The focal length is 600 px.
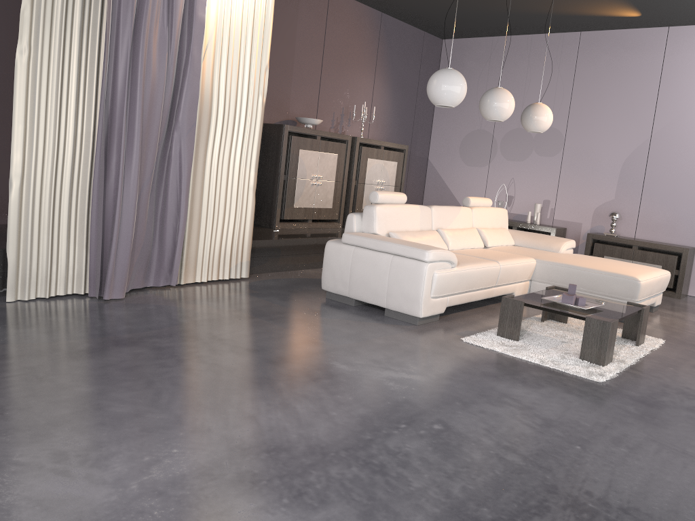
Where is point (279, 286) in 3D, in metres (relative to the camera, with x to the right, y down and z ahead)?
(-0.55, 0.45, 4.87)

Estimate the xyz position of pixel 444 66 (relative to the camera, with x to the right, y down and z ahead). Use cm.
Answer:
(142, -240, 874)

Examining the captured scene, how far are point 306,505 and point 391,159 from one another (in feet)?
19.8

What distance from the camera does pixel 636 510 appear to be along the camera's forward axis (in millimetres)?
1999

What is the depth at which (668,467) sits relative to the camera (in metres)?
2.34

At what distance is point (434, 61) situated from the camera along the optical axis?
8.69m

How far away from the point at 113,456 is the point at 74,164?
7.69ft

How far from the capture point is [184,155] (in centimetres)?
419

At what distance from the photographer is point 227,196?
474 cm

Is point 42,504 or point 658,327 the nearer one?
point 42,504

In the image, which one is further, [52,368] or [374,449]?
[52,368]

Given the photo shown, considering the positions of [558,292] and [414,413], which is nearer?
[414,413]

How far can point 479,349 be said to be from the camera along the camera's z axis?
146 inches

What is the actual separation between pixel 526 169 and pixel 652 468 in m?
6.02

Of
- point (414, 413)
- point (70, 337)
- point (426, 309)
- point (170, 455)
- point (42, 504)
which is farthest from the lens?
point (426, 309)

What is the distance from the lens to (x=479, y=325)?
4314 millimetres

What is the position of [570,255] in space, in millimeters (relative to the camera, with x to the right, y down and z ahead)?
(2134, 236, 5754)

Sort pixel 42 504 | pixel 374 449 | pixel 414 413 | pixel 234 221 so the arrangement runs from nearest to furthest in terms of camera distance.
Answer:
pixel 42 504 < pixel 374 449 < pixel 414 413 < pixel 234 221

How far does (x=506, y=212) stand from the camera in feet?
21.0

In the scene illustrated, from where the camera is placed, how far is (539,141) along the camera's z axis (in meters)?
7.86

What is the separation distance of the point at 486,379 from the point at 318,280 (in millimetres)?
2391

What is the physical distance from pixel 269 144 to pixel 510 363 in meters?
3.70

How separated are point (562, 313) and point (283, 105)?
13.0 feet
